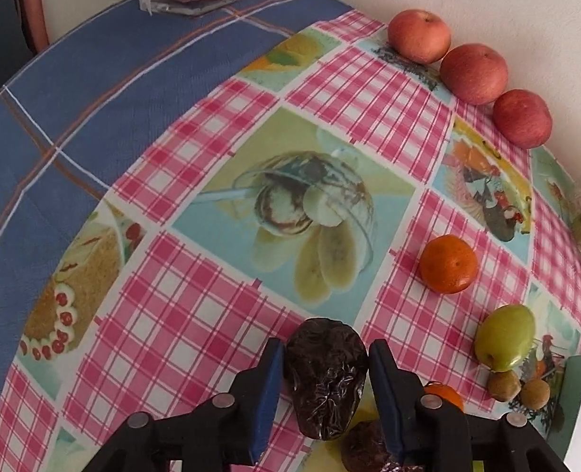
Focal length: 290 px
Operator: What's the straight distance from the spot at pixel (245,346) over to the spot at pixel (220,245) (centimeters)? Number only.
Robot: 5.4
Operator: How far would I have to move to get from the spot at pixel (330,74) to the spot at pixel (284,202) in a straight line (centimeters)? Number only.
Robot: 13.3
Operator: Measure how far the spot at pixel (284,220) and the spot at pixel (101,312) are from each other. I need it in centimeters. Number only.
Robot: 11.4
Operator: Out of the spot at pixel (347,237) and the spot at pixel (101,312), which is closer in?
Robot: spot at pixel (101,312)
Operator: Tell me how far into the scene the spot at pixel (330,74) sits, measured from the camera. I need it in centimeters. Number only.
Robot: 21.9
